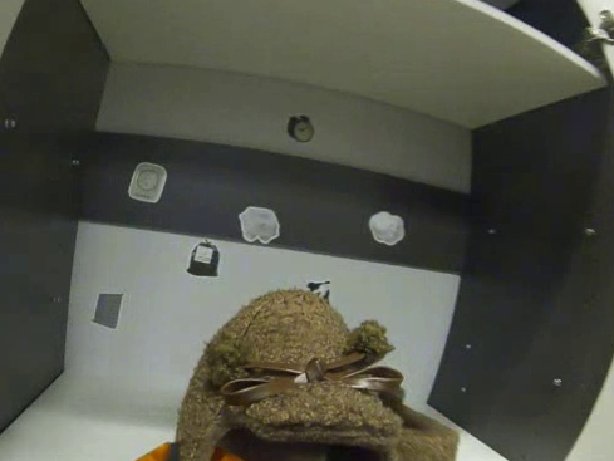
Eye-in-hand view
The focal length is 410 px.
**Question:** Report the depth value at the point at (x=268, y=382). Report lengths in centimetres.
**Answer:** 13.0 centimetres.

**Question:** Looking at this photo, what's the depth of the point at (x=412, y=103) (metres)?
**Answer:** 0.469 metres.

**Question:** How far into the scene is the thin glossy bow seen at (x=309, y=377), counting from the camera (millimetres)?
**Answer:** 133 millimetres.

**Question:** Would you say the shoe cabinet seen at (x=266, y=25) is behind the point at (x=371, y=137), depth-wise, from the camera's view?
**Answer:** No.

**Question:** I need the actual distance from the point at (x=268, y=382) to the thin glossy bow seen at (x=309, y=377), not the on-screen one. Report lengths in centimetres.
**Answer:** 1.5 centimetres.

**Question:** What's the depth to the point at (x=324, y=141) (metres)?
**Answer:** 0.452 metres.

